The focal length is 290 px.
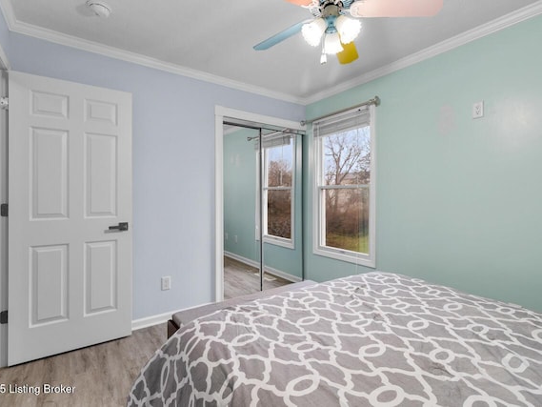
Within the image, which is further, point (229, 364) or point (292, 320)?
point (292, 320)

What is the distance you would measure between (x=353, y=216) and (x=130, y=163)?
2.28m

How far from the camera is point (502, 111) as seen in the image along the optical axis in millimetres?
2082

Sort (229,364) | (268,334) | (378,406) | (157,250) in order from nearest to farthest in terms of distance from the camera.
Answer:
(378,406), (229,364), (268,334), (157,250)

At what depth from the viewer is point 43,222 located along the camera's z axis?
2121 millimetres

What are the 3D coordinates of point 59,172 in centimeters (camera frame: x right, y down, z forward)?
(-156, -23, 217)

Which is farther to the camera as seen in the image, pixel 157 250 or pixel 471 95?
pixel 157 250

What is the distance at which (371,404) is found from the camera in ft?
2.70

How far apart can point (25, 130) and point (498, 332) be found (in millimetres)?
2995

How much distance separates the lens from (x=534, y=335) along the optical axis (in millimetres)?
1220

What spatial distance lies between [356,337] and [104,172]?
7.16ft

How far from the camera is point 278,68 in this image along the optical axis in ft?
9.35

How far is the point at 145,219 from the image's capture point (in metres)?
2.67

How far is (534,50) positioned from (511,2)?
0.36 m

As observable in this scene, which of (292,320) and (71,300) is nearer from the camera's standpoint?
(292,320)

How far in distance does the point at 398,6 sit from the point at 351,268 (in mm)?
2477

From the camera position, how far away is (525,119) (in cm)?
198

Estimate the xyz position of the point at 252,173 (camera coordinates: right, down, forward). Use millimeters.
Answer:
(-210, -347, 3431)

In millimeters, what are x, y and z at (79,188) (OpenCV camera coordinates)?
(-1455, -116, 2242)

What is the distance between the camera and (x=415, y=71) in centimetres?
260

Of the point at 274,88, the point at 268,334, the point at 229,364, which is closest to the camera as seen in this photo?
the point at 229,364

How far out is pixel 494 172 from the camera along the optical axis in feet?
6.97

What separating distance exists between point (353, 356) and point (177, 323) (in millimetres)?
1197
